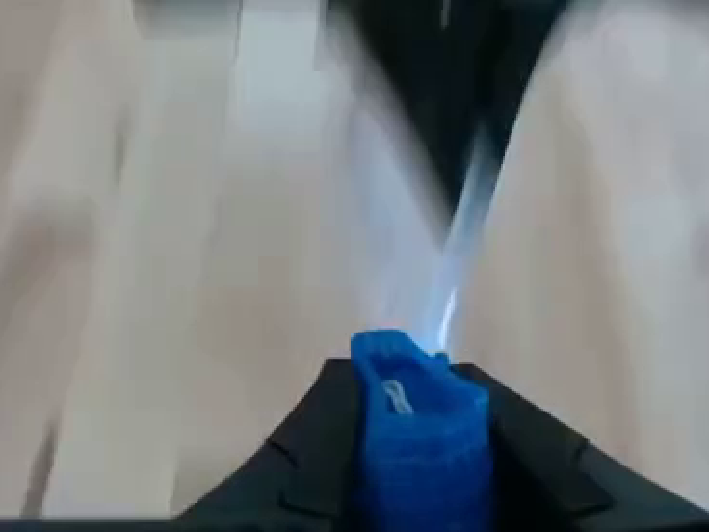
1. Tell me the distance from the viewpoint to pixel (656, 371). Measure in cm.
Looks like 34.7 cm.
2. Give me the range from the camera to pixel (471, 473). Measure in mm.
74 mm, roughly.
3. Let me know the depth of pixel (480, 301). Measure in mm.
The depth is 327 mm.
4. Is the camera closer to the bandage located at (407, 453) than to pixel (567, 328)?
Yes
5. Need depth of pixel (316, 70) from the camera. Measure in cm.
The camera is 36.8 cm from pixel (316, 70).
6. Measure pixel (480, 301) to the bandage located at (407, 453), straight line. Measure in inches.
Looks like 10.3 in.
